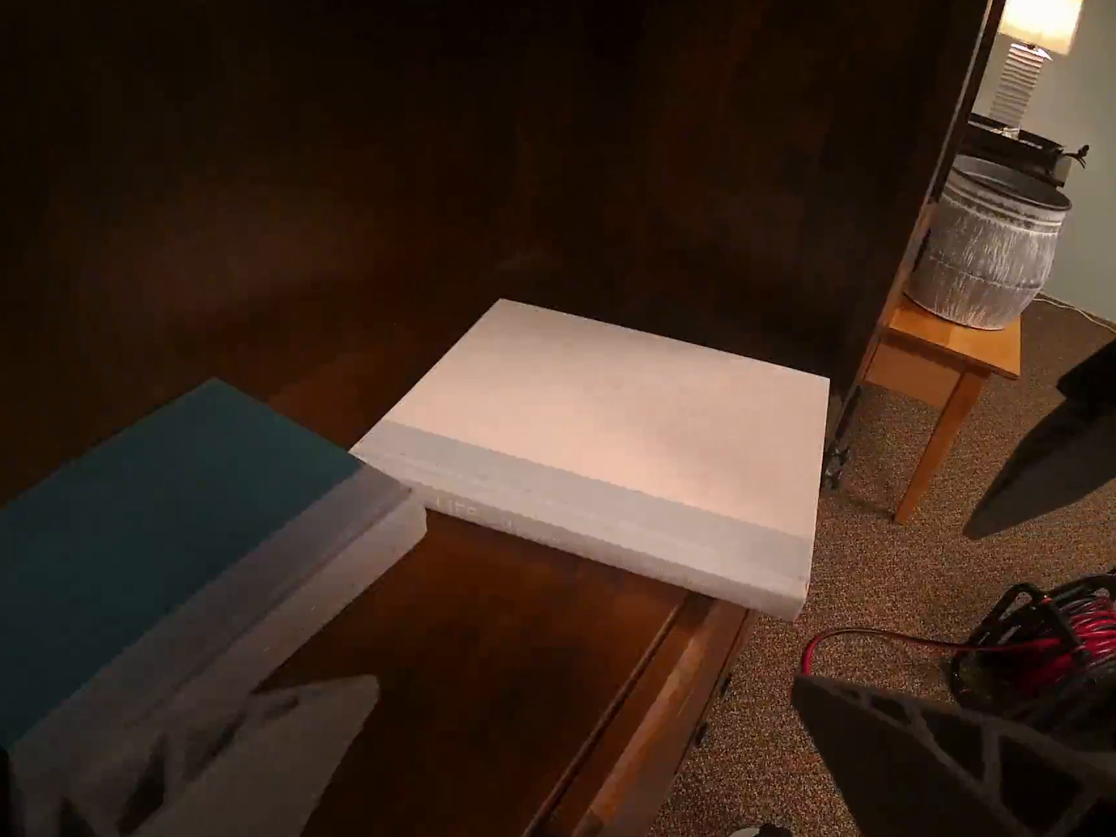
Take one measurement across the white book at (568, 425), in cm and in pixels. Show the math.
True size ≈ 23.6 cm
Opposite edges: (422, 380), (816, 502)
Size in the image = sqrt((816 - 422)^2 + (502 - 380)^2) = 412 px
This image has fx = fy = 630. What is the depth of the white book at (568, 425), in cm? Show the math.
Distance from the camera = focal length * true size / size in the image = 630 * 23.6 / 412 = 36.1 cm
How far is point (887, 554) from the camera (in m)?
1.384
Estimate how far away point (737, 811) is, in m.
0.975
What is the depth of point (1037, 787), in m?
0.065
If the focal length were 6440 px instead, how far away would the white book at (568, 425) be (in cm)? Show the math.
Distance from the camera = focal length * true size / size in the image = 6440 * 23.6 / 412 = 368.9 cm
